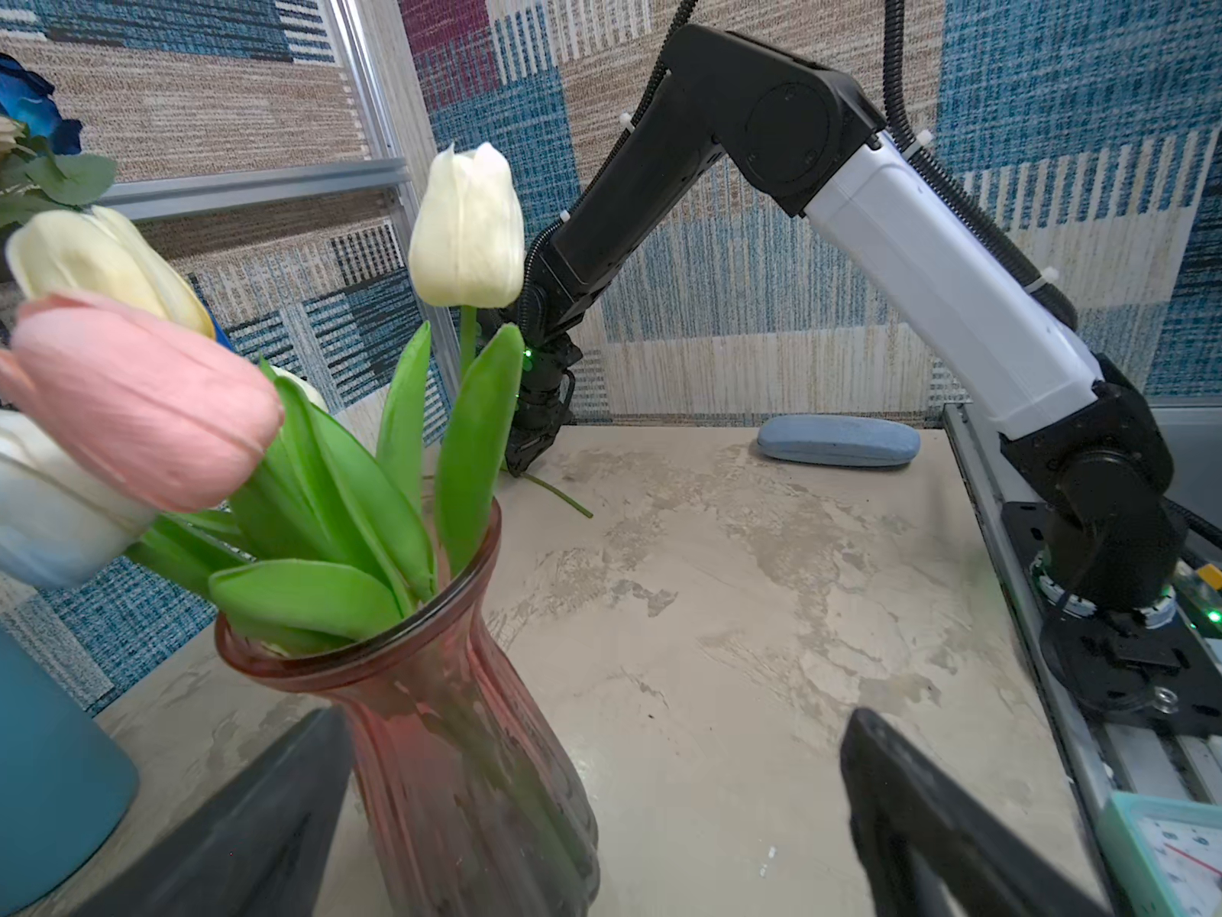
Pretend the robot grabs the white tulip located at (467, 246) and brings it to the blue vase located at (9, 781). Does the gripper carry it left or right in the frame?
[1] right
[2] left
[2]
With the white tulip located at (467, 246) as the goal, is the required motion of the pink tulip located at (162, 412) to the left or to the right in the image?
[1] right
[2] left
[1]
Which way, closer to the camera or farther from it, must the pink tulip located at (162, 412) be carried to arrive at the white tulip located at (467, 246)?
[1] farther
[2] closer
[1]
